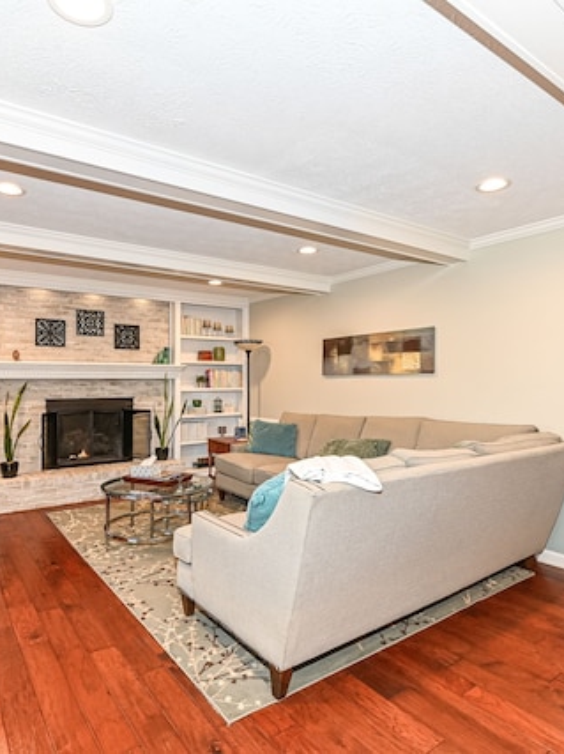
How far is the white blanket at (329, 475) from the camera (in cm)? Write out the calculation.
Endpoints: (287, 466), (381, 480)
Physical size ≈ 38.4 cm
Size in pixels = √((381 - 287)² + (480 - 466)²) = 95 px
Focal length ≈ 510 px
Distance from the camera = focal length · physical size / size in pixels = 510 · 38.4 / 95 = 206.1 cm
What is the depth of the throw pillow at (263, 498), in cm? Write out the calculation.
Endpoints: (279, 472), (251, 532)
Physical size ≈ 29.3 cm
Size in pixels = √((279 - 251)² + (532 - 472)²) = 66 px
Distance from the camera = focal length · physical size / size in pixels = 510 · 29.3 / 66 = 226.4 cm
